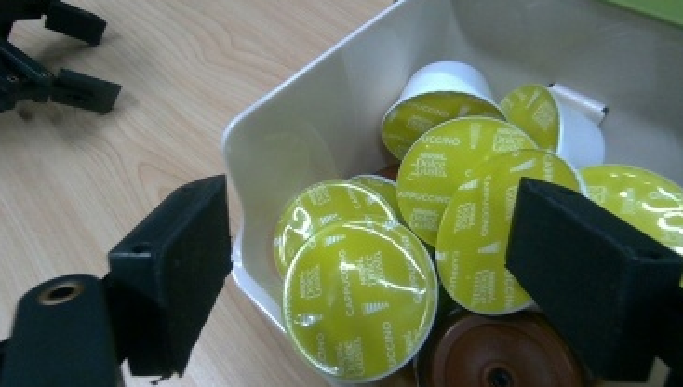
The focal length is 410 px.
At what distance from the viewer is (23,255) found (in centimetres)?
22.8

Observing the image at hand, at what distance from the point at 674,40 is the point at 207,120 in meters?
0.253

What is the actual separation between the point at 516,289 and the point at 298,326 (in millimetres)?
69

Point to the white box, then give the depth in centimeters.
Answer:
(308, 138), 15.9 centimeters

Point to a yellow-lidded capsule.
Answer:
[358, 300]

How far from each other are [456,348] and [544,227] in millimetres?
51

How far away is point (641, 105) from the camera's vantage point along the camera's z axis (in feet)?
0.527

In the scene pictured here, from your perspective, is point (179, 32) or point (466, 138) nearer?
point (466, 138)

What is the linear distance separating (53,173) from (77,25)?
0.142m

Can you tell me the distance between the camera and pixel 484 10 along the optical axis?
174 mm

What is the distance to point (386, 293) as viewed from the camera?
5.09 inches

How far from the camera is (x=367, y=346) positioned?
12.6 cm

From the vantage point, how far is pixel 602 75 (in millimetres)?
163

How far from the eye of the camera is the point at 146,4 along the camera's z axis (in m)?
0.371

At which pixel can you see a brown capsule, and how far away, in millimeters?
[503,371], 110 millimeters

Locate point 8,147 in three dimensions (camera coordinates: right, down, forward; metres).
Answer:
(-0.236, -0.032, 0.276)

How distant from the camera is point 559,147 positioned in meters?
0.144

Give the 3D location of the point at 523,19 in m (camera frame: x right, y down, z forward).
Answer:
(0.075, -0.072, 0.167)

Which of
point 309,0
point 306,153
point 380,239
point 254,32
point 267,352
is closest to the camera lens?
point 380,239

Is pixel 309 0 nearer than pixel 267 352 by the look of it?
No
